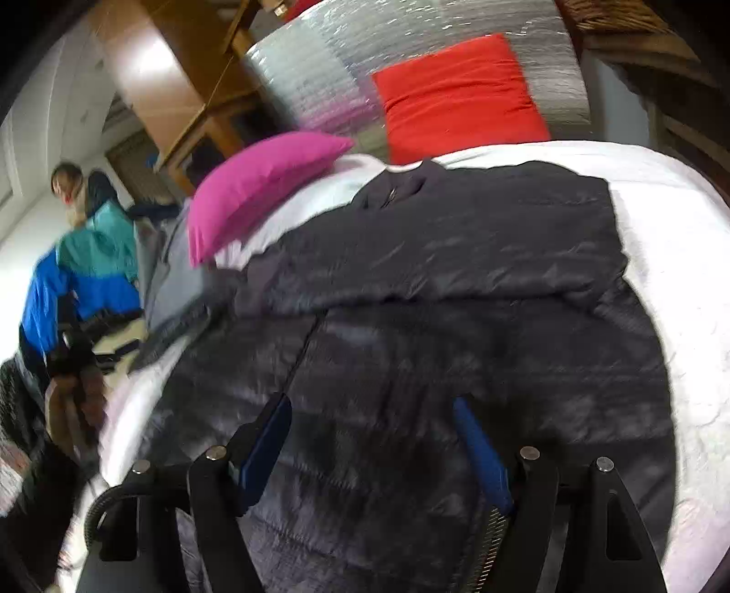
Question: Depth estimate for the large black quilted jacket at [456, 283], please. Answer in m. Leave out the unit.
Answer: 0.194

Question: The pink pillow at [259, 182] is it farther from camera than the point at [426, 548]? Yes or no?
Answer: Yes.

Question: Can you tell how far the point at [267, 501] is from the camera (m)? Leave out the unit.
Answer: 0.142

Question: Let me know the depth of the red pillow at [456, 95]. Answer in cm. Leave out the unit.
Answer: 48.7

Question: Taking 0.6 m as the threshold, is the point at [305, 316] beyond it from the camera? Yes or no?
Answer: No.

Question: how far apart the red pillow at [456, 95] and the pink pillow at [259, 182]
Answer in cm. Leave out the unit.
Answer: 50.3

